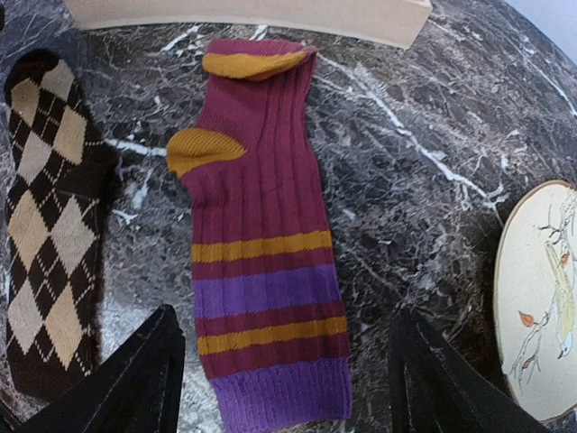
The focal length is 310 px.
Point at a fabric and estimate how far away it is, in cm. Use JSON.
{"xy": [269, 310], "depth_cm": 16.7}
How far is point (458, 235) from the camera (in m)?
0.195
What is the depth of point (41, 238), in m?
0.163
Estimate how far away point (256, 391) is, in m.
0.154
